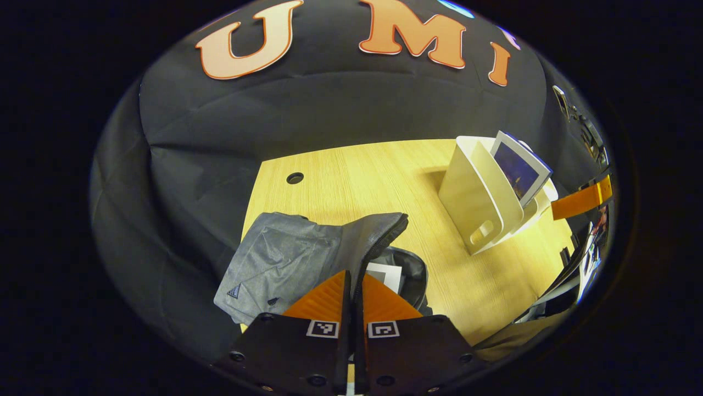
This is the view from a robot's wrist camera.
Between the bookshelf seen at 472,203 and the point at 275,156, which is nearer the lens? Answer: bookshelf seen at 472,203
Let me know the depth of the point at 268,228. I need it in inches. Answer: 13.5
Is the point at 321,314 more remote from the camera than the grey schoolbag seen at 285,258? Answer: No
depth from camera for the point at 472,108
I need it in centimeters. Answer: 52.0
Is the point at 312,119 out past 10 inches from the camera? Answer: Yes
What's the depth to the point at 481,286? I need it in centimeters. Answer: 29.5
